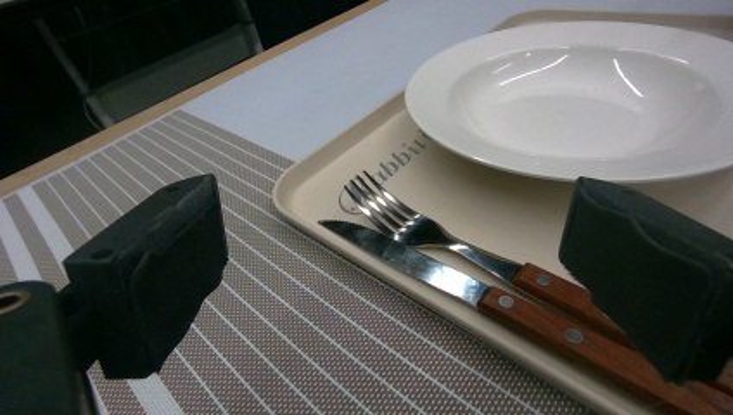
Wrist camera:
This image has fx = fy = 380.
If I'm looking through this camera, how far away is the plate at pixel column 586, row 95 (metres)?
~0.28 m
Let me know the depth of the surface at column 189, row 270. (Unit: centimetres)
~7 cm
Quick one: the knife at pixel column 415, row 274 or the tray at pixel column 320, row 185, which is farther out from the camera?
the tray
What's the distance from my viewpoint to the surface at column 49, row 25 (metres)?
~1.27 m
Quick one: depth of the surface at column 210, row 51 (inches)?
~69 in
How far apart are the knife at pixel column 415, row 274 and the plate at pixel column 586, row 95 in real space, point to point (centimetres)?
~21 cm
